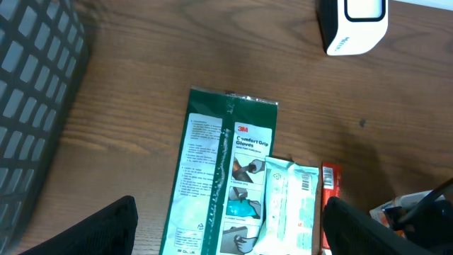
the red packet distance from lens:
356 mm
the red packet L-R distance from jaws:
right by 160 mm
